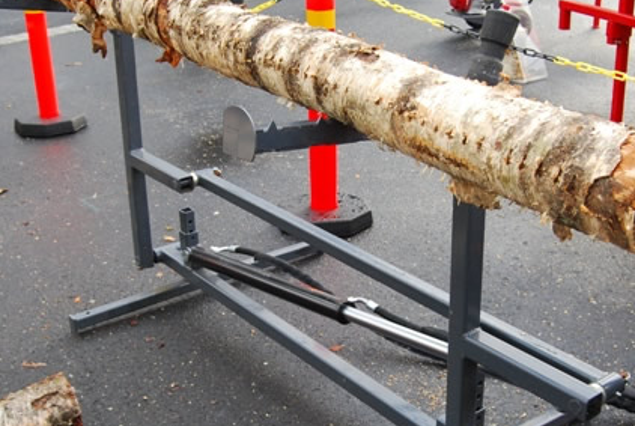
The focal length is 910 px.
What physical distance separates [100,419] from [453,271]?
1.62 meters

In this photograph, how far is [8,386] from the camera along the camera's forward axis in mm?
3662

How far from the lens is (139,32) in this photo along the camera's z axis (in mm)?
3489

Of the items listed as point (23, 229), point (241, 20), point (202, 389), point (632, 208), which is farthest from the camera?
point (23, 229)

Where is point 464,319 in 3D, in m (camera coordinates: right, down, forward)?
(0.41, 0.30, 2.54)

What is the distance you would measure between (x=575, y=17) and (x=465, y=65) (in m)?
3.17

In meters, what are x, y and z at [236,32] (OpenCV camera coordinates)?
(-0.26, -0.58, 2.97)

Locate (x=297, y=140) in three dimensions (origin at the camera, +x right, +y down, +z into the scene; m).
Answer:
(-0.06, -0.23, 2.97)

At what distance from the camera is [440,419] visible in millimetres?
2914

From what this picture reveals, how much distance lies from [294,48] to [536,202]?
3.46 feet

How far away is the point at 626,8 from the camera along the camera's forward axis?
5.61 m

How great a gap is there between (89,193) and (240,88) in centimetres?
241

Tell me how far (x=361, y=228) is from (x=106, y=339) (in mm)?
1573

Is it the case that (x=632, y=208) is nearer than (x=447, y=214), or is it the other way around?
(x=632, y=208)

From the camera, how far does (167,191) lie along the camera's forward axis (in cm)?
559

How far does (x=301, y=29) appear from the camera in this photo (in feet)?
9.24

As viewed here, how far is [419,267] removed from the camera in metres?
4.53

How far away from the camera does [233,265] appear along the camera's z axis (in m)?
3.76

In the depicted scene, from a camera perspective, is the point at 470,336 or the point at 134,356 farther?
the point at 134,356

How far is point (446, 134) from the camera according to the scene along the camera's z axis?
2.14 m

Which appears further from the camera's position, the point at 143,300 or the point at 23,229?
the point at 23,229

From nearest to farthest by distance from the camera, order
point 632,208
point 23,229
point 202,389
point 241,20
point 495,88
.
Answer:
point 632,208 < point 495,88 < point 241,20 < point 202,389 < point 23,229

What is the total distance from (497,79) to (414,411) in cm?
113
